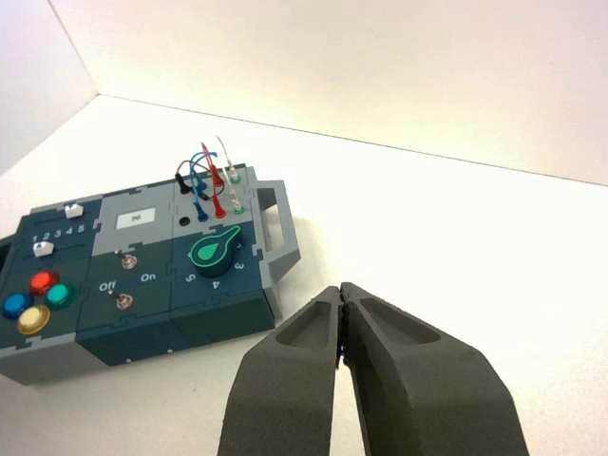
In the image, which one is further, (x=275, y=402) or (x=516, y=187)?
(x=516, y=187)

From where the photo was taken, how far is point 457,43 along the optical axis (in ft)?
1.618

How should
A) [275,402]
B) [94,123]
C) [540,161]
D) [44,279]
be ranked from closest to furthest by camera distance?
[275,402]
[44,279]
[540,161]
[94,123]

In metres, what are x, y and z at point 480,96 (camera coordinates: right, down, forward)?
(0.236, -0.177, 0.531)

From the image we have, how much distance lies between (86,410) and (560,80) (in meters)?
0.676

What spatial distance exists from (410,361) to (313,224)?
51.0 centimetres

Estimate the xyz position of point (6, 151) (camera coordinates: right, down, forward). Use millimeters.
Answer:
(-548, -141, 756)

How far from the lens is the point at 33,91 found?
2.551ft

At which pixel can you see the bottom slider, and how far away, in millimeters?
[42,250], 492 millimeters

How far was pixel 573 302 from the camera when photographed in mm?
462

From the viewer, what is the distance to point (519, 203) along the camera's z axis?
564mm

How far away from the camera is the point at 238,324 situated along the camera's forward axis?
46.4cm

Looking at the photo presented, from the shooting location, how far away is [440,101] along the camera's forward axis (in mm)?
560

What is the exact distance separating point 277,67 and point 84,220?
0.361m

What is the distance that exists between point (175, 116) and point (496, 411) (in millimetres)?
836

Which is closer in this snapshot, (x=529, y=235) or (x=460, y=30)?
(x=460, y=30)

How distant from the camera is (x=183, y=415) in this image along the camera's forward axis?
444 mm

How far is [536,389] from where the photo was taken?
1.345 feet
